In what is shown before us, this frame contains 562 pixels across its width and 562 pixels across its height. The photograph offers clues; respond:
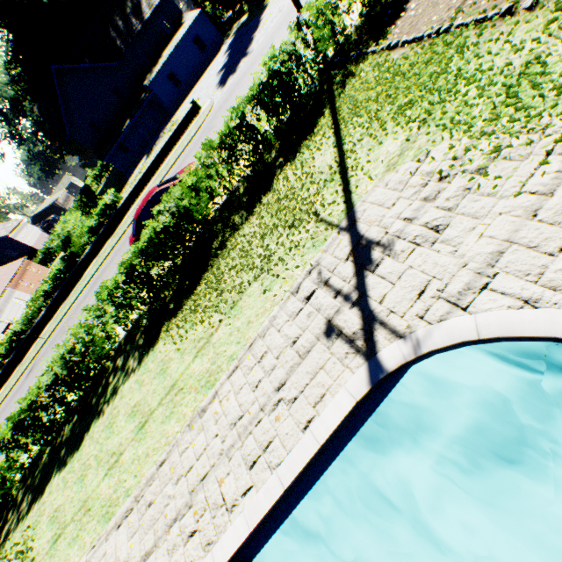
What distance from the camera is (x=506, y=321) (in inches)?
130

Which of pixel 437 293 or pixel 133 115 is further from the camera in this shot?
pixel 133 115

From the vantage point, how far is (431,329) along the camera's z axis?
3.78m

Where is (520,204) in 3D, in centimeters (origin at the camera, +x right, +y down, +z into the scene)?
(325, -104, 382)

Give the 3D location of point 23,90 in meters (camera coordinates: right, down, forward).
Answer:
(-38.18, -28.16, 41.62)

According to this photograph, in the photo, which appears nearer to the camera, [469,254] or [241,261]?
[469,254]

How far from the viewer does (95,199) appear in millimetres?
51094

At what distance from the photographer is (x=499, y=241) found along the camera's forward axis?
377 centimetres

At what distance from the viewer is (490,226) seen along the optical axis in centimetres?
394

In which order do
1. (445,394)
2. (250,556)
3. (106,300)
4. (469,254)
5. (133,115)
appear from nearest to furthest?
(469,254) < (250,556) < (445,394) < (106,300) < (133,115)

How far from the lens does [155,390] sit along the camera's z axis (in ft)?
25.4

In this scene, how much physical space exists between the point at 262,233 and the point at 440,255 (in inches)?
185

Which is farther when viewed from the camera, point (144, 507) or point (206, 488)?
point (144, 507)

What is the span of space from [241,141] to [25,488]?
15141 millimetres

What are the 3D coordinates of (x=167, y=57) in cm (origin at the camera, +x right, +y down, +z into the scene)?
(-1274, -2504, 3148)

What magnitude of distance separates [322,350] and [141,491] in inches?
209

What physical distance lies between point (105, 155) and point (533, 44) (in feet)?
126

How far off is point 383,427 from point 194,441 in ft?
12.4

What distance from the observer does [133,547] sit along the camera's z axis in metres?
5.60

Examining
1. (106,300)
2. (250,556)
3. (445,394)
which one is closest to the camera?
(250,556)

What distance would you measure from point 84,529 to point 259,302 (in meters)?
7.14

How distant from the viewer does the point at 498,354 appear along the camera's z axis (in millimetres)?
3939

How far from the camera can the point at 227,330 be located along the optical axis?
6.84 meters
